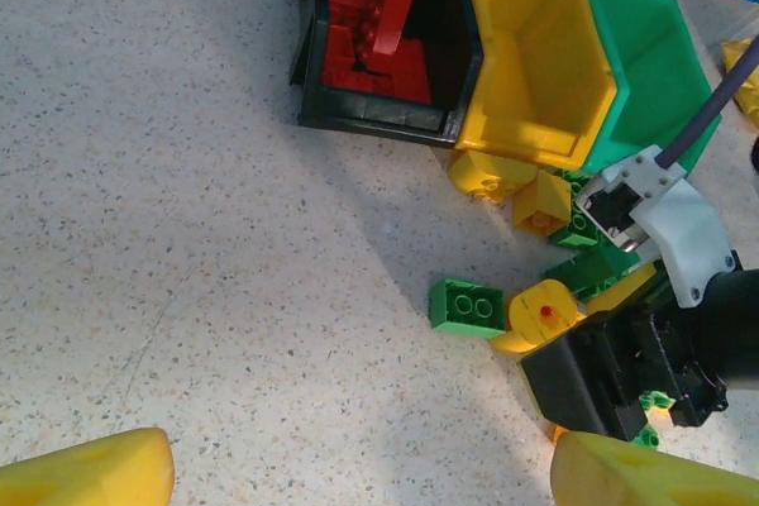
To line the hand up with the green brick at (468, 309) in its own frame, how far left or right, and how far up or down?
right: 7.2cm, down: 9.8cm

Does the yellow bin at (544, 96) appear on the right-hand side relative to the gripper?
yes

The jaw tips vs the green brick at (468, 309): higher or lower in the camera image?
lower

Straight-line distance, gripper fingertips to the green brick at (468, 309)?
25.2cm

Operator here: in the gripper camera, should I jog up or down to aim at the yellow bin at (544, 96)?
up

